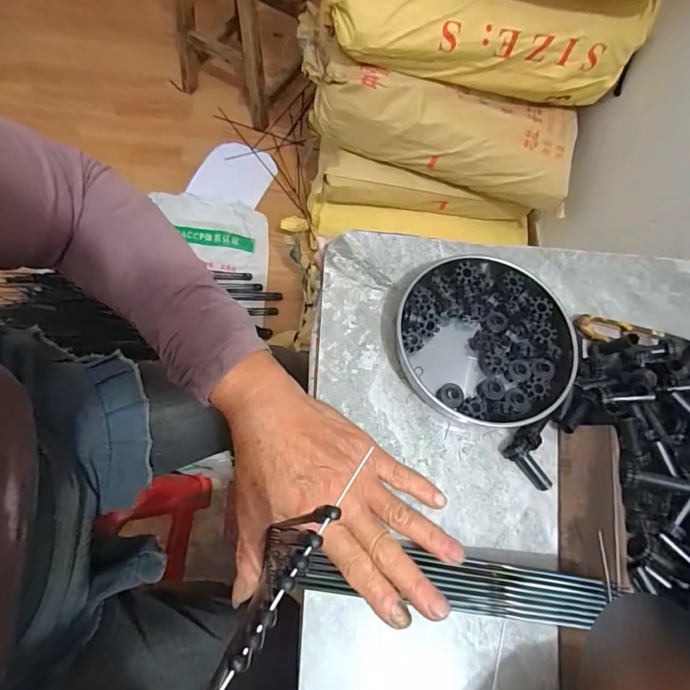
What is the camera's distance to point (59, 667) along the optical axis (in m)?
0.372

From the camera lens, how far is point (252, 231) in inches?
51.47

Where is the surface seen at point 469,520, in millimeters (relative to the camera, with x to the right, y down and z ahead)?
(89, 126, 300)

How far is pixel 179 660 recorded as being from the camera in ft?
1.329

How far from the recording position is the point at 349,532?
0.860ft

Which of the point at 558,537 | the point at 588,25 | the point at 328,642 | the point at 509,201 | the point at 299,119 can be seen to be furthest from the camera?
the point at 299,119

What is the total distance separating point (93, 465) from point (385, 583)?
356 mm

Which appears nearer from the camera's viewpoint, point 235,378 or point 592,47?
point 235,378

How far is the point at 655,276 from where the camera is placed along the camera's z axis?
403 mm

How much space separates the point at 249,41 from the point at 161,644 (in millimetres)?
1599

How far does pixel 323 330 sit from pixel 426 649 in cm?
23.4

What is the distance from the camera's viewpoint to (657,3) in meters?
0.884

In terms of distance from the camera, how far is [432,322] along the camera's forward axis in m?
0.342

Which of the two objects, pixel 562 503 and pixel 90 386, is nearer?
pixel 562 503

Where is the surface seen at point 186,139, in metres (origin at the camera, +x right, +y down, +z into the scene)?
(-0.567, -0.729, 1.511)

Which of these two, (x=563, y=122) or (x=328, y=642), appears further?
(x=563, y=122)

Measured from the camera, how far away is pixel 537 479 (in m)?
0.308

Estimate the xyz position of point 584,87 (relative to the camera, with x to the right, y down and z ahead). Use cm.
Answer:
(51.2, -54.8, 93.1)

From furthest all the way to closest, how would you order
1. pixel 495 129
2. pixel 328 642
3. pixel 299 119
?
pixel 299 119
pixel 495 129
pixel 328 642

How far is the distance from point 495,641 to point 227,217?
50.95 inches

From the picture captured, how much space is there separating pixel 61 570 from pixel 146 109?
5.719 ft

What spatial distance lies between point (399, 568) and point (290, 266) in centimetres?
111.3

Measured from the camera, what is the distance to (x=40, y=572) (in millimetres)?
314
